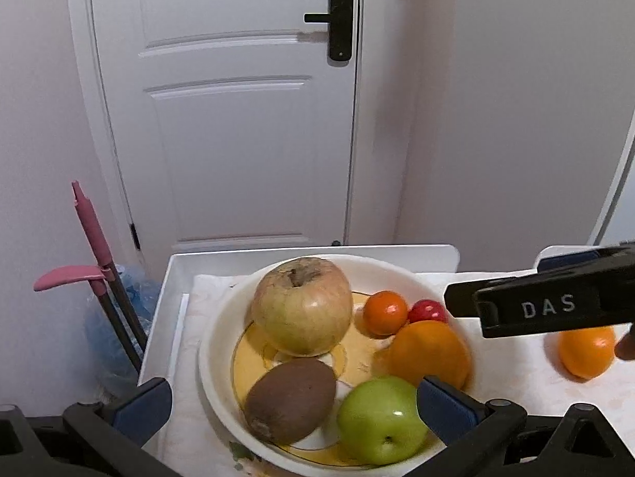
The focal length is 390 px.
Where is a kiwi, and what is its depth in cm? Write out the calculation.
Location: (289, 399)
Edge pixels: (268, 370), (314, 431)
Span in the image = √((314 - 268)² + (431 - 370)²) = 76 px
True span ≈ 4.7 cm
Distance from the camera = focal length × true span / span in the image = 390 × 4.7 / 76 = 24.1 cm
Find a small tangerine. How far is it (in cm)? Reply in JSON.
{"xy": [384, 312], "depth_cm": 29.0}
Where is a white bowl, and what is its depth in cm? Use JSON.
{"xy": [216, 347], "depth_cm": 27.1}
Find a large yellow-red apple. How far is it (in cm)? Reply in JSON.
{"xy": [302, 307], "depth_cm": 24.9}
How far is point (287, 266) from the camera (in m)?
0.276
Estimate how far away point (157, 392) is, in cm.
12.7
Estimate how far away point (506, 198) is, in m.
0.666
